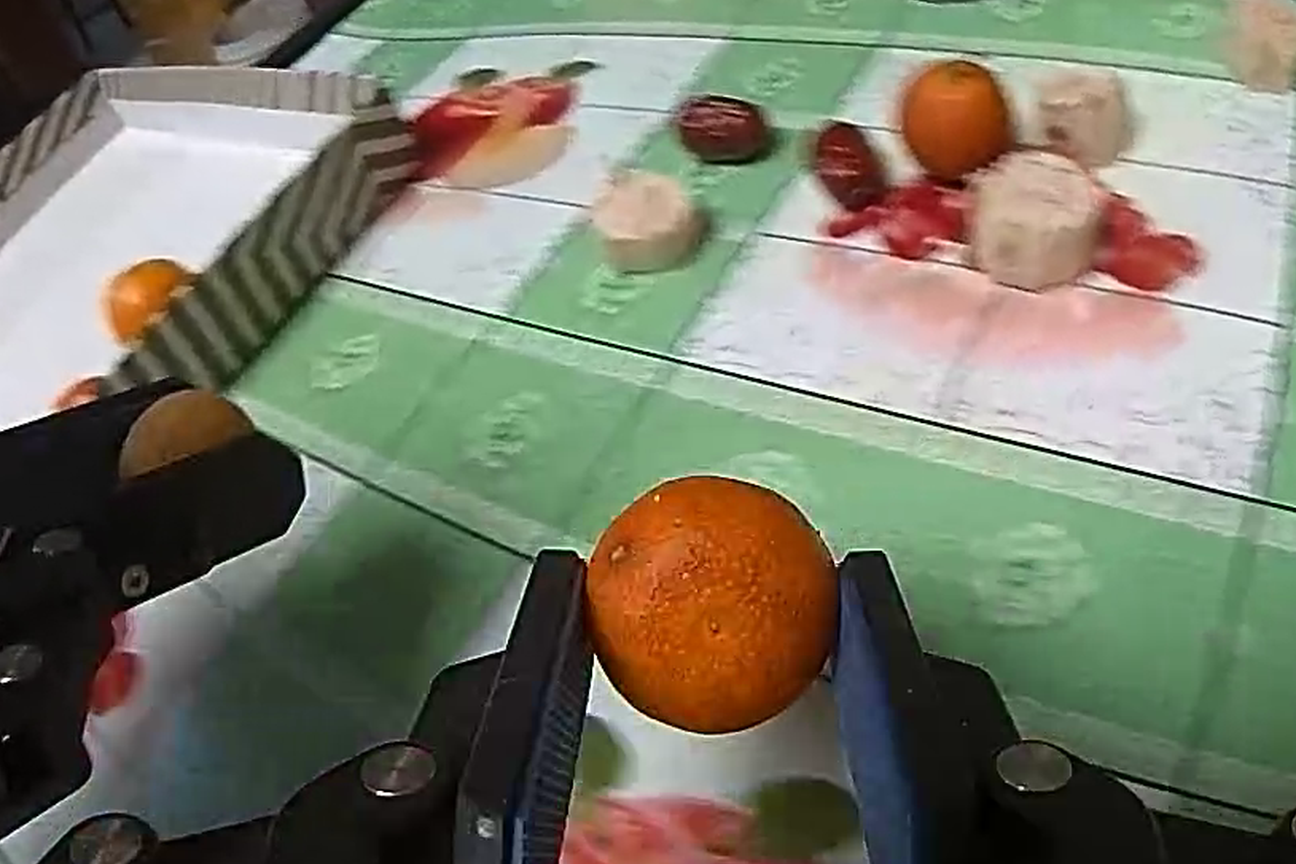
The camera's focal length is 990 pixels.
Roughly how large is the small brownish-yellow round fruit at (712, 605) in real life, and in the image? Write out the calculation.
Actual span ≈ 3.1 cm
Edge pixels: (712, 476), (712, 732)
Apparent span = 732 - 476 = 256 px
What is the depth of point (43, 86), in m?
3.054
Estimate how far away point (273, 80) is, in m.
0.347
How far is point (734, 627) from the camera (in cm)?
10.6
